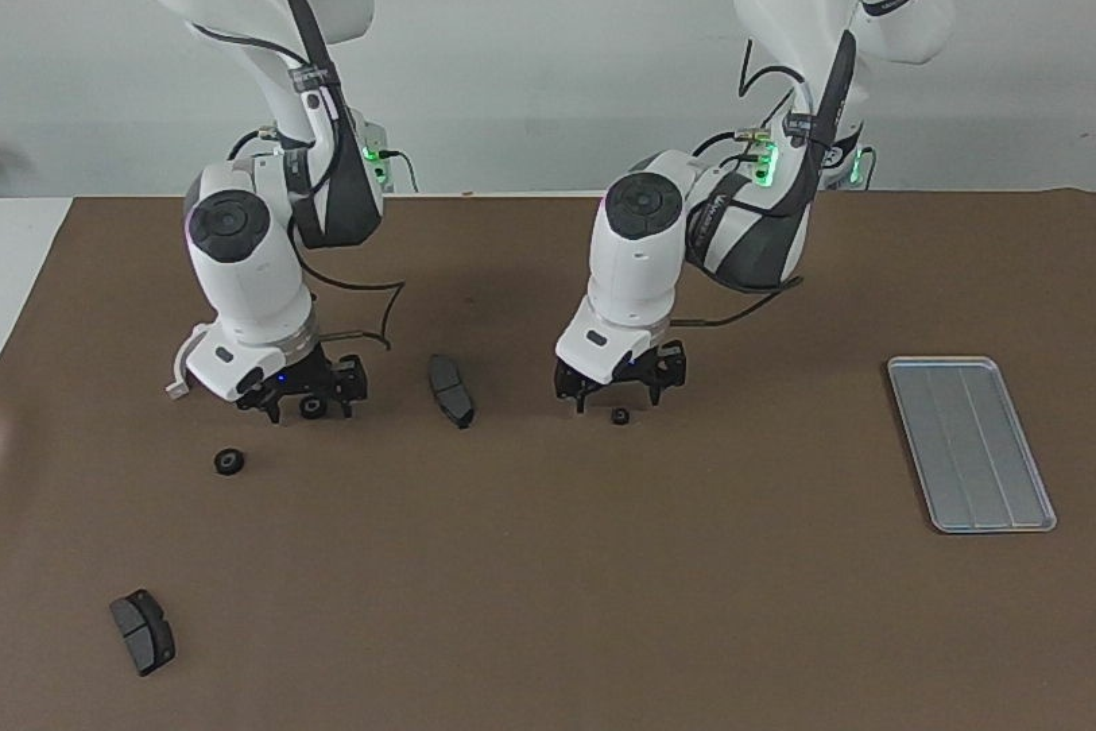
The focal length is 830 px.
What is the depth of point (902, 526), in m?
0.940
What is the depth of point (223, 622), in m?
0.862
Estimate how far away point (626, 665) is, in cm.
84.5
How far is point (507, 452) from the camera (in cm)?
99.0
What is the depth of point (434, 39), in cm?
172.8
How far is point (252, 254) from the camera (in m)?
0.715
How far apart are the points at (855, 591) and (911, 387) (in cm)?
28.9
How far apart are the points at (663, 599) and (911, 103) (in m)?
1.504
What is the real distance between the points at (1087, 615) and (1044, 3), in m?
1.388
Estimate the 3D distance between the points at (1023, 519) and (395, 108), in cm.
149.8
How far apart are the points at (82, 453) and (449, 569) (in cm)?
46.5
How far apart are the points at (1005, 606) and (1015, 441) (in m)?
0.214
